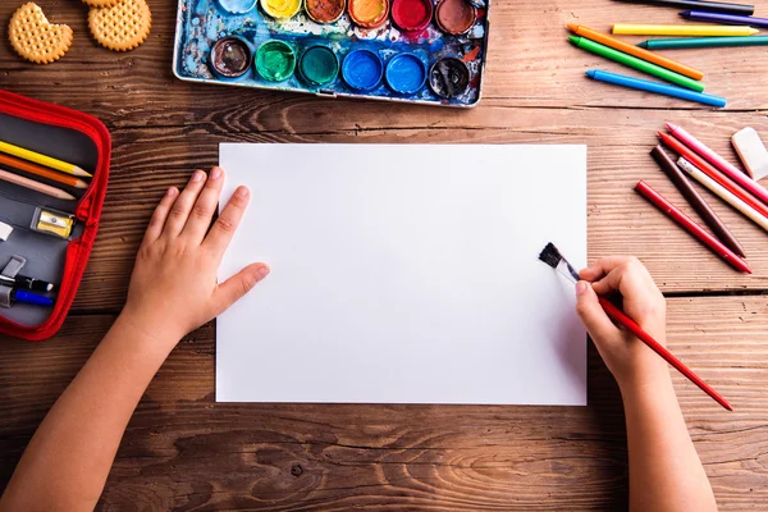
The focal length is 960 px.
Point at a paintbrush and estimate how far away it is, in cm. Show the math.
Location: (629, 324)
Opposite edges: (544, 250), (731, 408)
Span in pixels = sqrt((731 - 544)^2 + (408 - 250)^2) = 245 px
Physical span: about 19.7 cm
Depth = focal length * physical span / span in pixels = 960 * 19.7 / 245 = 77.2 cm
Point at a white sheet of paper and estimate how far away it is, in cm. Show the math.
Location: (406, 274)
Opposite edges: (222, 279), (583, 264)
Span in pixels = sqrt((583 - 222)^2 + (279 - 264)^2) = 361 px
Physical span: about 29.1 cm
Depth = focal length * physical span / span in pixels = 960 * 29.1 / 361 = 77.4 cm
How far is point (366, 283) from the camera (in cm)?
77.3
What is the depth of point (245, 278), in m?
0.760
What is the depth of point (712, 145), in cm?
78.0
